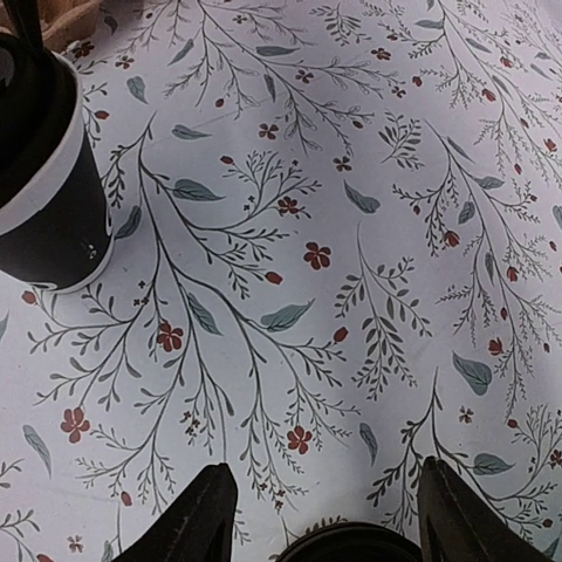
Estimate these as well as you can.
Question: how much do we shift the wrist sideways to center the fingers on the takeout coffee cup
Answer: left 97 millimetres

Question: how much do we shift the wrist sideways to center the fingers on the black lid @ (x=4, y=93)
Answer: left 101 millimetres

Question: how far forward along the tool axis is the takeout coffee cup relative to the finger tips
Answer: about 43 millimetres

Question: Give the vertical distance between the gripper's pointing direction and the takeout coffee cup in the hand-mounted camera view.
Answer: up 65 millimetres

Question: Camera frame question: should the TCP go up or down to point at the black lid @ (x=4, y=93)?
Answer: up

